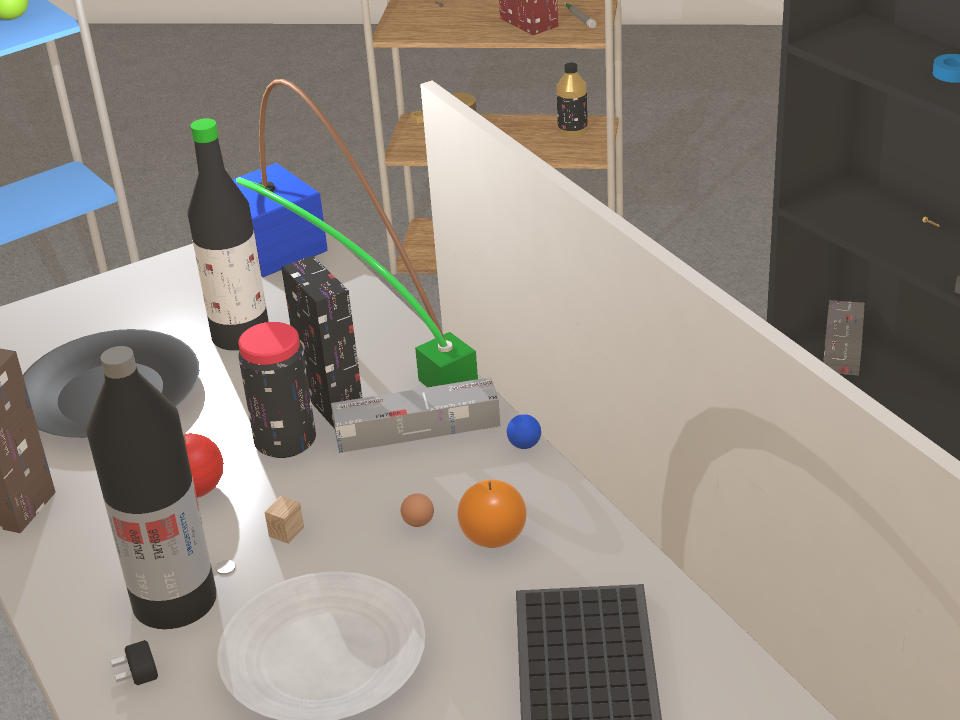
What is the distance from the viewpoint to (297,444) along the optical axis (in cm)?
181.3

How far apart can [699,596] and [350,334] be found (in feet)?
1.65

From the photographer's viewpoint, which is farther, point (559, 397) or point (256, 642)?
point (559, 397)

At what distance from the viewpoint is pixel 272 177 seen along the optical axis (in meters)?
2.18

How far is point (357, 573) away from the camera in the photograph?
1.63 m

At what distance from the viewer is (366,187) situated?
1892mm

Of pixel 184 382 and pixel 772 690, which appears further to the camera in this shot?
pixel 184 382

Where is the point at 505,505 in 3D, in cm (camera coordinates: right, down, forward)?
(2.7, 15.1, 164.1)

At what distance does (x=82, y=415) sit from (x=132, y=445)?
1.523 feet

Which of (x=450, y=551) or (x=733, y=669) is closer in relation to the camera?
(x=733, y=669)

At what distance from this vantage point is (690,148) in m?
4.14

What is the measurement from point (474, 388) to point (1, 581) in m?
0.57

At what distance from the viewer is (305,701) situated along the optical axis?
59.38 inches

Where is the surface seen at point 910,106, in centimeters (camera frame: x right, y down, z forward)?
(70.3, -41.4, 257.5)

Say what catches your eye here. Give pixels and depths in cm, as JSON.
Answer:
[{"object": "plug", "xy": [137, 664], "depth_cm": 153.7}]

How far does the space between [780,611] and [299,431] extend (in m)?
0.62

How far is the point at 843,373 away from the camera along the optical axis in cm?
276.8

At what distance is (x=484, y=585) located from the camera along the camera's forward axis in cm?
163.2
